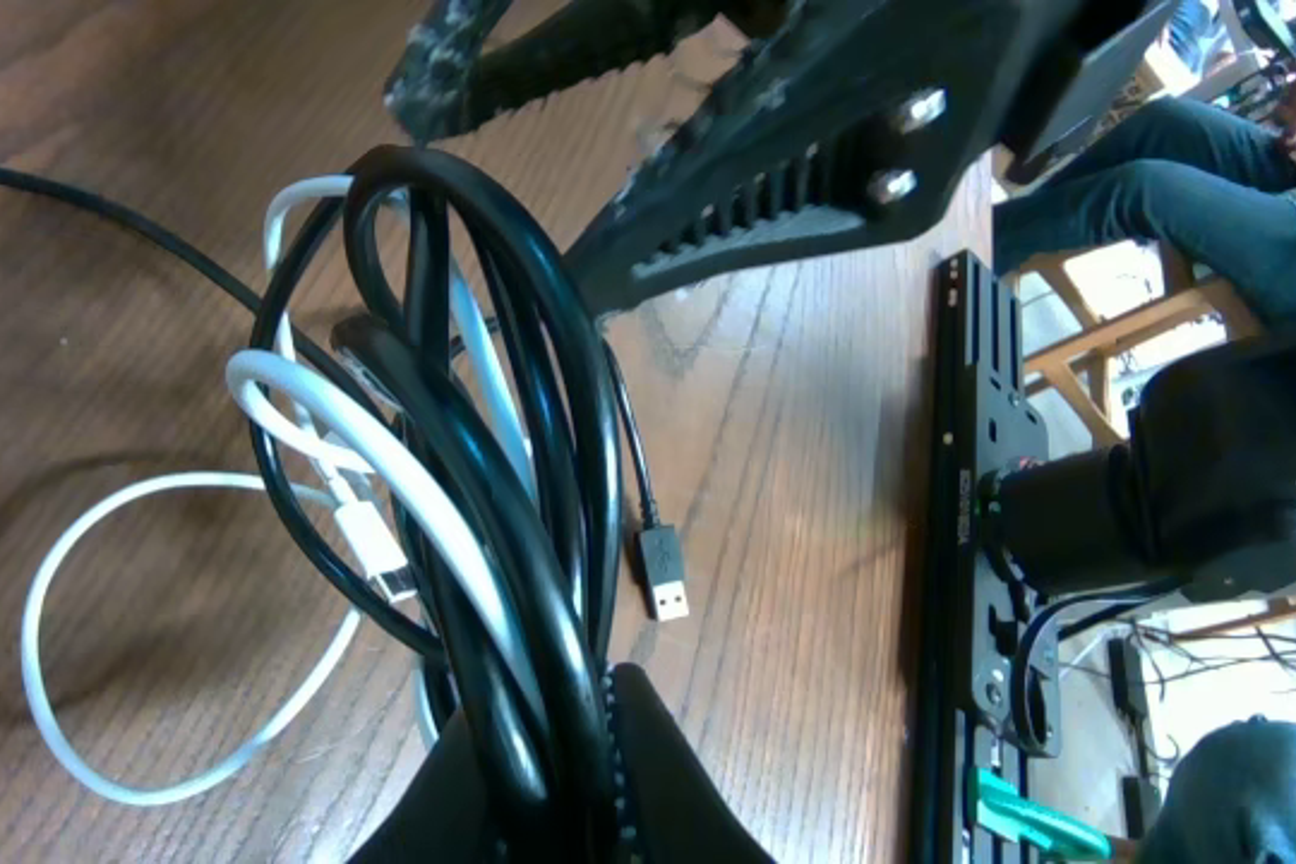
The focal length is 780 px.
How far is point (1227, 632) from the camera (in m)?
2.389
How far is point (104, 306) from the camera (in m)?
0.213
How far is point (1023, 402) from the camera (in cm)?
45.3
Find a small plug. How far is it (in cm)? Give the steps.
Location: (663, 562)
Edge pixels: (654, 526), (675, 617)
Apparent size = √((675 - 654)² + (617 - 526)²) = 93 px
Actual size ≈ 3.5 cm
Depth = focal length × actual size / apparent size = 780 × 3.5 / 93 = 29.4 cm
